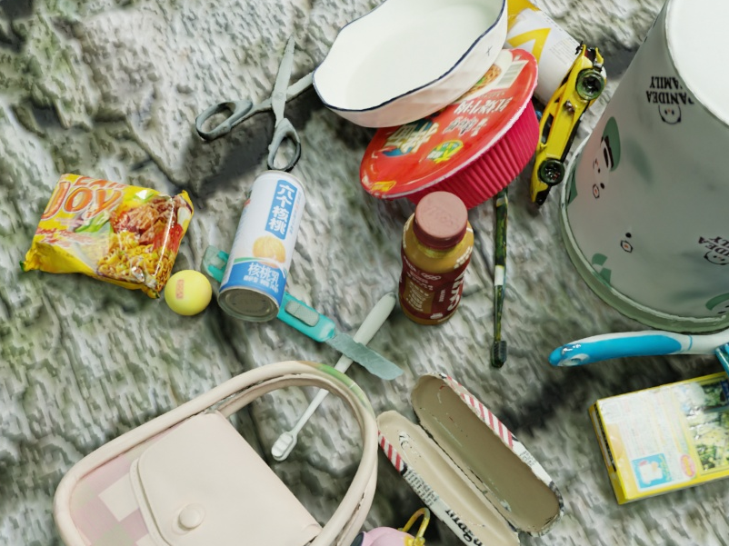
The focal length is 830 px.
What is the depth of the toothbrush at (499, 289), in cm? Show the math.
Edges: (500, 191), (498, 367)
True size parallel to the image plane ≈ 16.5 cm
Apparent size = √((500 - 498)² + (367 - 191)²) = 176 px
Distance = focal length × true size / apparent size = 830 × 16.5 / 176 = 77.8 cm
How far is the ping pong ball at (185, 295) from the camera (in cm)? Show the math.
Edges: (163, 292), (212, 292)
True size parallel to the image plane ≈ 4.3 cm
Apparent size = 212 - 163 = 49 px
Distance = focal length × true size / apparent size = 830 × 4.3 / 49 = 72.8 cm
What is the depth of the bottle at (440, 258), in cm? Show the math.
Edges: (446, 191), (424, 325)
True size parallel to the image plane ≈ 11.2 cm
Apparent size = √((446 - 424)² + (325 - 191)²) = 136 px
Distance = focal length × true size / apparent size = 830 × 11.2 / 136 = 68.4 cm
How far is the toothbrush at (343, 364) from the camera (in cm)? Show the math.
Edges: (395, 294), (274, 459)
True size parallel to the image plane ≈ 17.9 cm
Apparent size = √((395 - 274)² + (459 - 294)²) = 205 px
Distance = focal length × true size / apparent size = 830 × 17.9 / 205 = 72.5 cm
